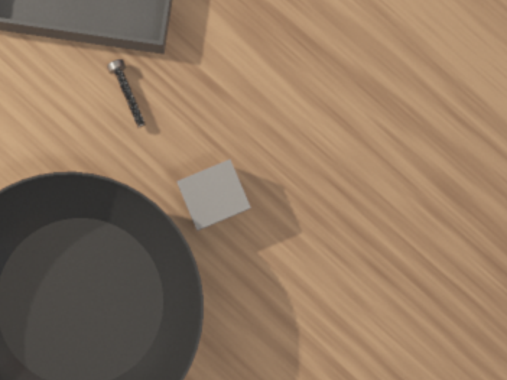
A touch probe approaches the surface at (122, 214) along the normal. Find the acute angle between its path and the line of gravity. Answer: 47 deg
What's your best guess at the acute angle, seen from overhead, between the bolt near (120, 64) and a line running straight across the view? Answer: 67 deg
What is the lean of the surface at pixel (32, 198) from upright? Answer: 32 deg
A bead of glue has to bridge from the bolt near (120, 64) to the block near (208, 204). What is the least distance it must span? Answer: 3 cm
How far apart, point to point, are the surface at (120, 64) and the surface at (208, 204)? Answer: 7 cm
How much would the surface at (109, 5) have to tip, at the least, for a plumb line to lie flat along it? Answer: 90 deg
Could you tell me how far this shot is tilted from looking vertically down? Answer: 7 deg
